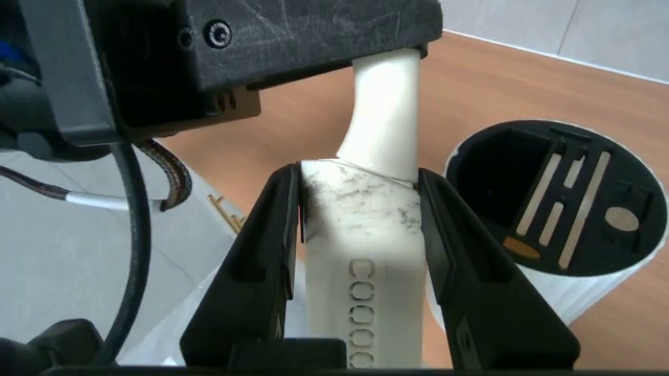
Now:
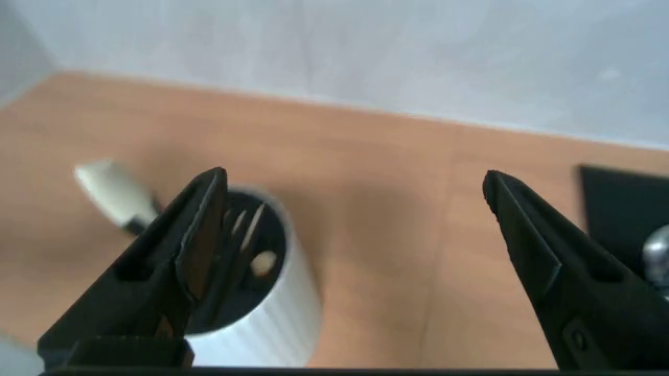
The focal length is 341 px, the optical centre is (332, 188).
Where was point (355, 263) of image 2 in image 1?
hidden
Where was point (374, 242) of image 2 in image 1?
hidden
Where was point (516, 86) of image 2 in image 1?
out of view
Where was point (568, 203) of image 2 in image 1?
out of view
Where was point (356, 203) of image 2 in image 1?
hidden
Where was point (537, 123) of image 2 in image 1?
out of view
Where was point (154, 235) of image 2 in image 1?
on the gripper
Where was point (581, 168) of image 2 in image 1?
out of view
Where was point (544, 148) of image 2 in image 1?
out of view
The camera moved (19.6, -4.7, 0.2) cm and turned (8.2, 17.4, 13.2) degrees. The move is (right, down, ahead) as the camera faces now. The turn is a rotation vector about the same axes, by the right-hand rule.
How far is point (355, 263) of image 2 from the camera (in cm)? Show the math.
In image 1: hidden, so can't triangulate
Depth ≈ 51.2 cm
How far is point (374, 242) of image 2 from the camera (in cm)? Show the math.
In image 1: hidden, so can't triangulate
Depth ≈ 53.5 cm
